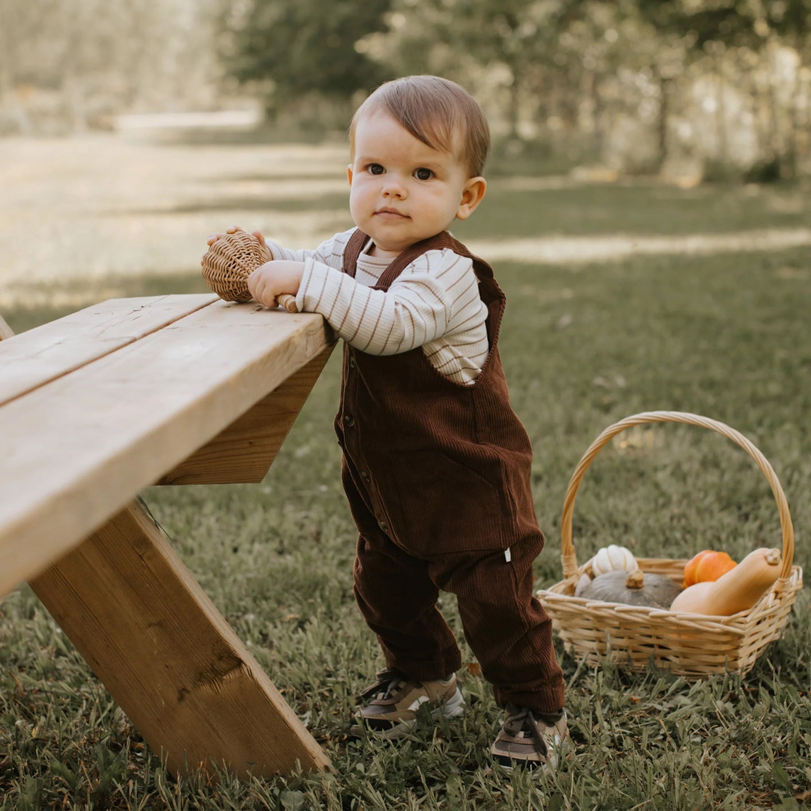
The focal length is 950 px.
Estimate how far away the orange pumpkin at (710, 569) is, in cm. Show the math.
Edge pixels: (683, 574), (736, 562)
Physical size ≈ 14.4 cm
Apparent size = √((736 - 683)² + (574 - 562)²) = 54 px
Distance = focal length × physical size / apparent size = 950 × 14.4 / 54 = 253.3 cm
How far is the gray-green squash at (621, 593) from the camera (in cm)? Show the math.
Edge pixels: (588, 583), (679, 594)
Physical size ≈ 23.9 cm
Apparent size = √((679 - 588)² + (594 - 583)²) = 92 px
Distance = focal length × physical size / apparent size = 950 × 23.9 / 92 = 246.8 cm
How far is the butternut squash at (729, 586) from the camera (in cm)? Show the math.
Edge pixels: (671, 611), (779, 551)
Physical size ≈ 30.3 cm
Apparent size = √((779 - 671)² + (611 - 551)²) = 124 px
Distance = focal length × physical size / apparent size = 950 × 30.3 / 124 = 232.1 cm
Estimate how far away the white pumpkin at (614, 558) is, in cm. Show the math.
Edge pixels: (591, 566), (637, 561)
Physical size ≈ 12.7 cm
Apparent size = √((637 - 591)² + (566 - 561)²) = 46 px
Distance = focal length × physical size / apparent size = 950 × 12.7 / 46 = 262.3 cm
